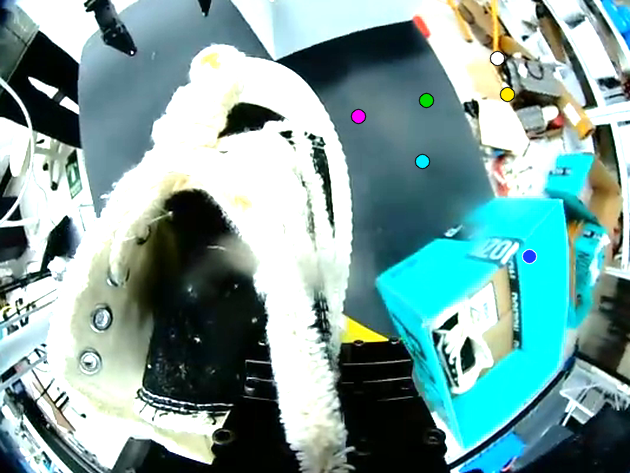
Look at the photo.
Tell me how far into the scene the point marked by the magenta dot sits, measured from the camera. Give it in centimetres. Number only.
34.1

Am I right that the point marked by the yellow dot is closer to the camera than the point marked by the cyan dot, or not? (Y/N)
N

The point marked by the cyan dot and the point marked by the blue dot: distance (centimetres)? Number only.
27.1

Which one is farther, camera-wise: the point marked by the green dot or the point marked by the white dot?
point marked by the white dot

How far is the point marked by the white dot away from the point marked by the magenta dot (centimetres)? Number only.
169.4

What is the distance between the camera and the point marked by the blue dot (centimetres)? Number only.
32.9

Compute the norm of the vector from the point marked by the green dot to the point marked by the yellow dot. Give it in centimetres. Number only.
134.6

